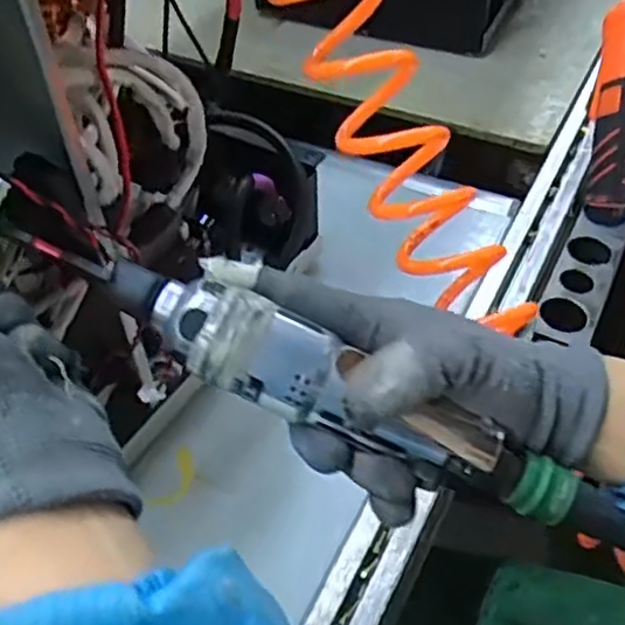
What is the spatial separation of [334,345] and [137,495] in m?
0.10

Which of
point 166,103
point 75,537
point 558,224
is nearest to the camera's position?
point 75,537

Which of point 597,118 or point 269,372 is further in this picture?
point 597,118

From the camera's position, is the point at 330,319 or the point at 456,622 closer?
the point at 330,319

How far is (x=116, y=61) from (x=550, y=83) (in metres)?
0.57

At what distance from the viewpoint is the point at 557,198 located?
0.69 metres

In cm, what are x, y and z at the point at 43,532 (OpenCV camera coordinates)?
(-8.4, 6.9, 23.6)

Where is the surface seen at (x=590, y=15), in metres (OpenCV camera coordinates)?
(0.340, -0.363, 0.919)

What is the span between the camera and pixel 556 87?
80.6 centimetres

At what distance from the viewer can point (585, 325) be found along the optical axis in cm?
61.5

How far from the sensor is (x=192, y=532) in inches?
21.57

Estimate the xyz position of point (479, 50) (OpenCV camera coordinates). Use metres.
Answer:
(0.188, -0.294, 0.845)

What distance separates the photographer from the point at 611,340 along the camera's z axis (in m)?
1.11

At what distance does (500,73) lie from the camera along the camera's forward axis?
820mm

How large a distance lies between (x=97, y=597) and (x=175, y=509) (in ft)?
1.13

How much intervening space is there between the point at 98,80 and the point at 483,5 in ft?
1.86

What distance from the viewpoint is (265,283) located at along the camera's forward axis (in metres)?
0.33

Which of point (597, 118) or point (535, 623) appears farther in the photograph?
point (597, 118)

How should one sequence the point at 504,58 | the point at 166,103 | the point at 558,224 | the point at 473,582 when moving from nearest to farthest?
the point at 166,103
the point at 473,582
the point at 558,224
the point at 504,58

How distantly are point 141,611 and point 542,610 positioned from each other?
41.6 centimetres

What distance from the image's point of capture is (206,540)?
55.6cm

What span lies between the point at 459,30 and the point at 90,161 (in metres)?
0.59

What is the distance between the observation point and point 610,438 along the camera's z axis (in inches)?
13.18
